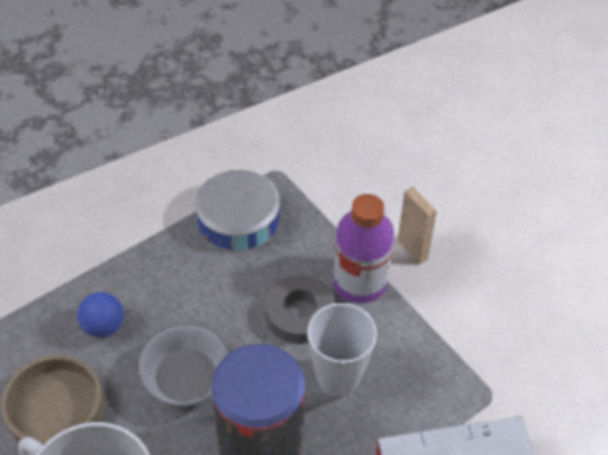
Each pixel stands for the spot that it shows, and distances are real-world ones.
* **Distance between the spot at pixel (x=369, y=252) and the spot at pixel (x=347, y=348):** 91 mm
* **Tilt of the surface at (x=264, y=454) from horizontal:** 90°
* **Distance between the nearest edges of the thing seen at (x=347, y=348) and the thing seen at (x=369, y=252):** 55 mm
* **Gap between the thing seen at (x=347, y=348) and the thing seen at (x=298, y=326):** 22 mm
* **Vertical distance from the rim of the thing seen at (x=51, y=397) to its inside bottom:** 19 mm
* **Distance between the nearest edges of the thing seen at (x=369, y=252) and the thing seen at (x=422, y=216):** 34 mm
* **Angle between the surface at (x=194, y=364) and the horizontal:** 0°
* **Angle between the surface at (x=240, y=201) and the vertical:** 90°
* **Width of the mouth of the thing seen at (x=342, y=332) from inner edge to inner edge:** 56 mm
